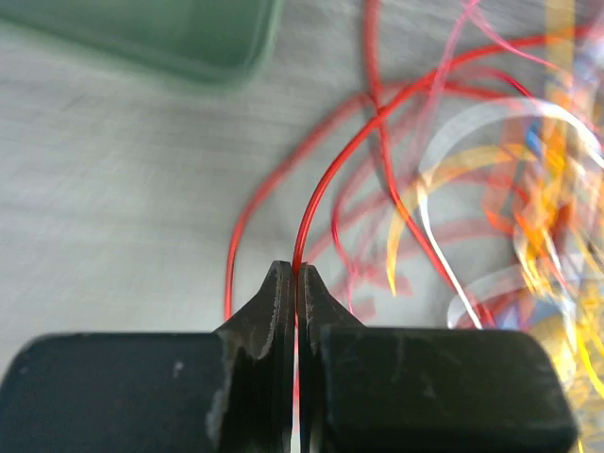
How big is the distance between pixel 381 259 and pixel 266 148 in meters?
0.07

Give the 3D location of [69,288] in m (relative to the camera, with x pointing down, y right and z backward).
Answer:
(0.027, -0.105, -0.165)

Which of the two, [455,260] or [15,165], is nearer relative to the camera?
[15,165]

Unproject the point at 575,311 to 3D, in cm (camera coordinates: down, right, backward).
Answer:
(4.4, 14.5, -19.5)

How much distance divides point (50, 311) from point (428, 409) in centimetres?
18.9

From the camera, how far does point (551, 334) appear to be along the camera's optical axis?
0.20 m

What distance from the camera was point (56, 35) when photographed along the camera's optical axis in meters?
0.13

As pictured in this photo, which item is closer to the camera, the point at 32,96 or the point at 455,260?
the point at 32,96

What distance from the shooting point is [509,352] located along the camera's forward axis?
0.107 feet

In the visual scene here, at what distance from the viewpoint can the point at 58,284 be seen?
164mm

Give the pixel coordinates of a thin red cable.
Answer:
(323, 185)

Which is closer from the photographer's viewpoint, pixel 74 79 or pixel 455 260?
pixel 74 79

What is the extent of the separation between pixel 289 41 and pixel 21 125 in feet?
0.35

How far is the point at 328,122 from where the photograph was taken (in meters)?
0.15

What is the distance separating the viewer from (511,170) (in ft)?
0.55

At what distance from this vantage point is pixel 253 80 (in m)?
0.14

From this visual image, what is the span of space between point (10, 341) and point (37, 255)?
0.05 metres

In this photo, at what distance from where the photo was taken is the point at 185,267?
168 mm
